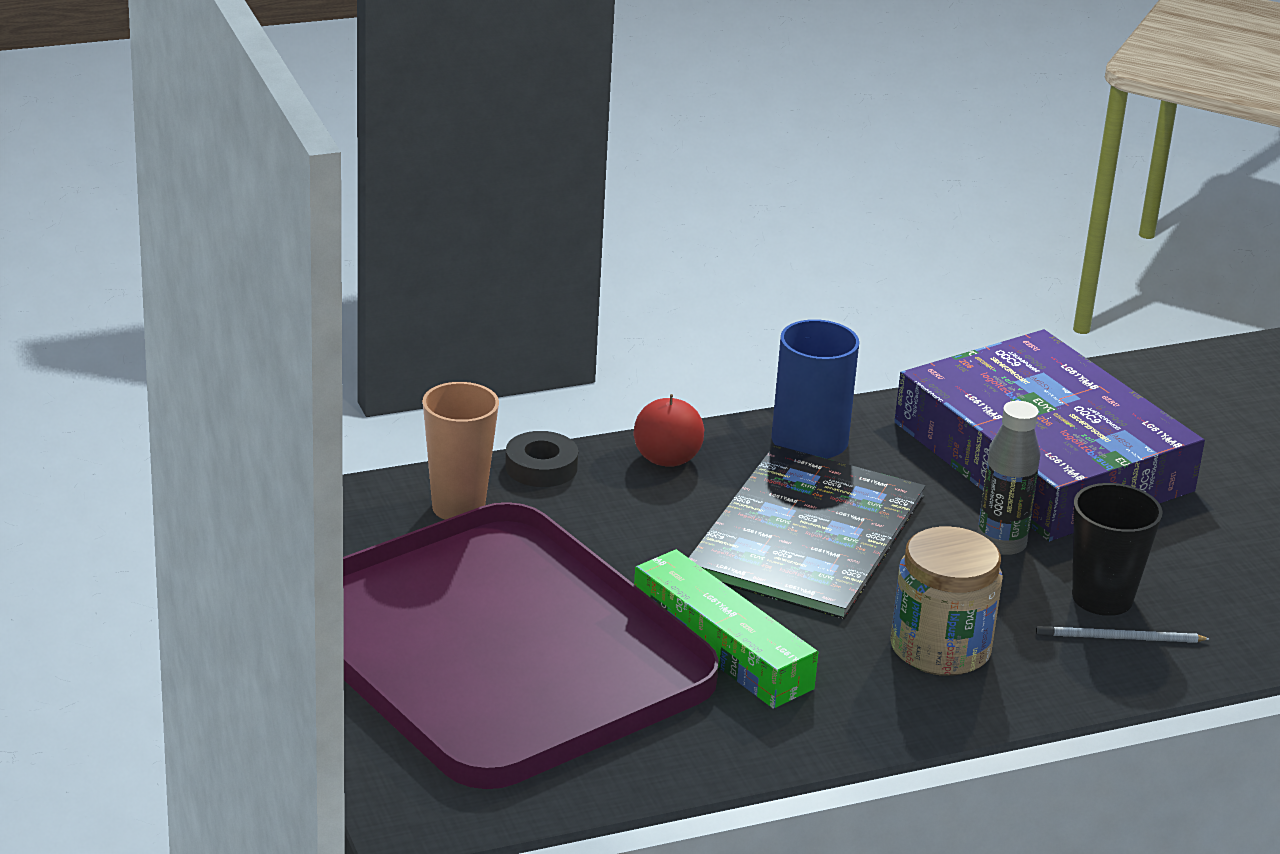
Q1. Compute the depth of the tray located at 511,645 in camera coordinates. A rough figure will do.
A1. Around 7 ft.

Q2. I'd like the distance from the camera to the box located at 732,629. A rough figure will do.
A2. Around 7 ft.

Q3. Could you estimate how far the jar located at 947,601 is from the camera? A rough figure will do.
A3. Around 7 ft.

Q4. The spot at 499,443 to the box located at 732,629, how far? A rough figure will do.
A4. Around 6 ft.

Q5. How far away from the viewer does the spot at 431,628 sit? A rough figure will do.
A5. Around 8 ft.

